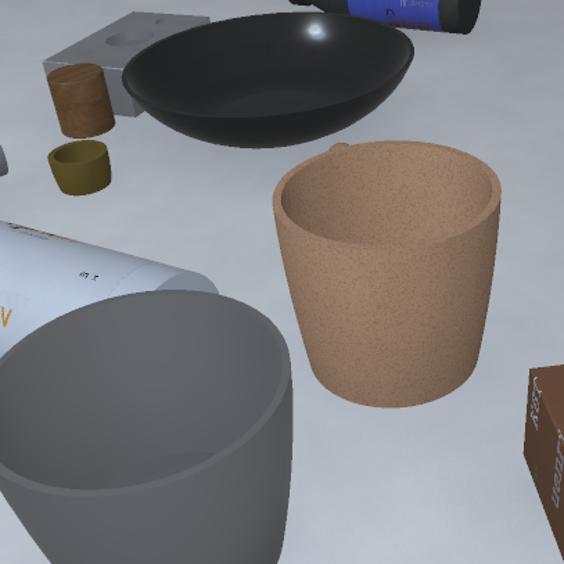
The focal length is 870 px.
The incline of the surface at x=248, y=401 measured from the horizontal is 82 degrees.
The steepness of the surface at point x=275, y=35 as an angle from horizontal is 53 degrees.
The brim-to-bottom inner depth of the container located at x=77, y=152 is 14 millimeters.
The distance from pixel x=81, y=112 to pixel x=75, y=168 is 80 millimeters.
